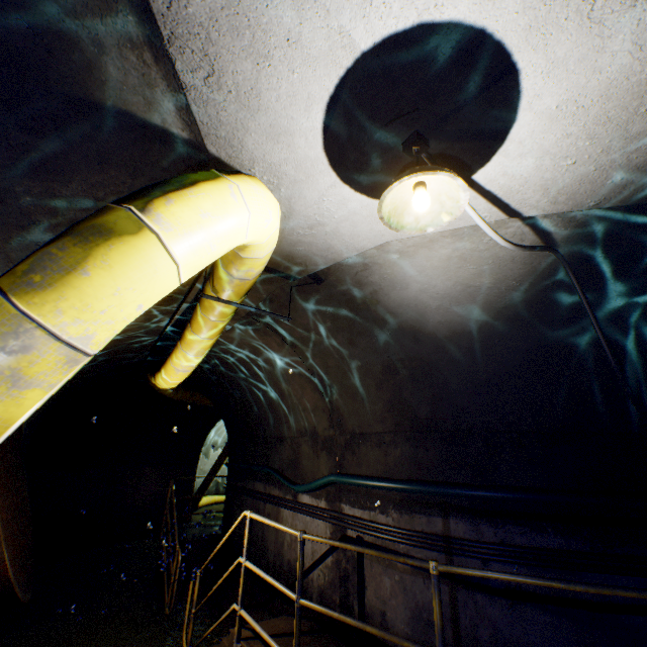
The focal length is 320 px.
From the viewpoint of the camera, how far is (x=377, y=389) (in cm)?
426

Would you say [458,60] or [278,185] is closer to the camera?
[458,60]

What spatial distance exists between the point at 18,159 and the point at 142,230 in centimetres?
127

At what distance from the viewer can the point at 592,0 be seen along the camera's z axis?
1364 millimetres

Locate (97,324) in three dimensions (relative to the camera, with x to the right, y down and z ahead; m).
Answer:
(-0.85, 0.00, 1.22)

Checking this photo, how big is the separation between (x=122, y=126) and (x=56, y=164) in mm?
471

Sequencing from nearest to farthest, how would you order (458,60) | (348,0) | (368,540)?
(348,0) < (458,60) < (368,540)

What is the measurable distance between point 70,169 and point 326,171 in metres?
1.63

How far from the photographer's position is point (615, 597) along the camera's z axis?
2916mm

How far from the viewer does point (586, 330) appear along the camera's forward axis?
325 cm

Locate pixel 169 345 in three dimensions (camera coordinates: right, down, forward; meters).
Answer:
(-2.89, 0.41, 6.07)

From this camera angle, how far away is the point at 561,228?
2.76 metres

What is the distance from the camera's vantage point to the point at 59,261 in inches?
45.4

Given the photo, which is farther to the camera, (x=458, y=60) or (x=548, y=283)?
(x=548, y=283)

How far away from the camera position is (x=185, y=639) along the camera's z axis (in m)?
4.86

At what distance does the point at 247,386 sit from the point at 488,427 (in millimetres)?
4983

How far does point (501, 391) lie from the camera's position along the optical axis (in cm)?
354

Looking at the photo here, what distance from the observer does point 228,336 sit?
224 inches

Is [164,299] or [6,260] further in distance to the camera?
[164,299]

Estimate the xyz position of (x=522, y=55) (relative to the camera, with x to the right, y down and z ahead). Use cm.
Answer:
(96, -129, 156)

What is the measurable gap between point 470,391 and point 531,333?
2.89ft

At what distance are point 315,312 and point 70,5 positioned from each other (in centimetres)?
323

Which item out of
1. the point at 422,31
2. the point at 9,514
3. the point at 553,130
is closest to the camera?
the point at 422,31
